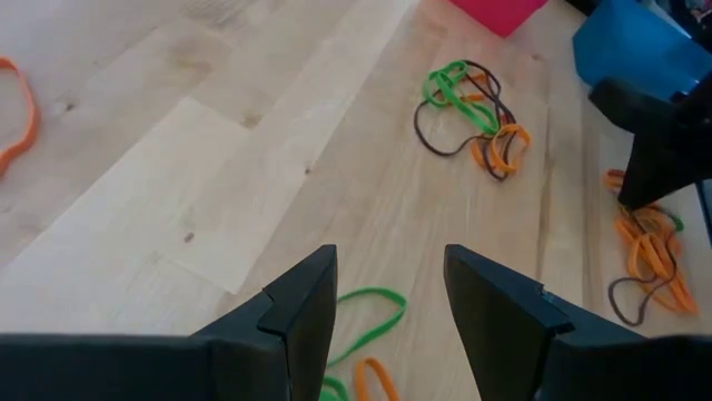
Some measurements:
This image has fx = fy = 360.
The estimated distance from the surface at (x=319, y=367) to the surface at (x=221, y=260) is 5.1 inches.
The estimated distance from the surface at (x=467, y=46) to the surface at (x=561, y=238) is 8.9 inches.
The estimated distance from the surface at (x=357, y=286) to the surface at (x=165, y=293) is 4.1 inches.
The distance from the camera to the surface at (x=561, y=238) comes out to 12.1 inches.
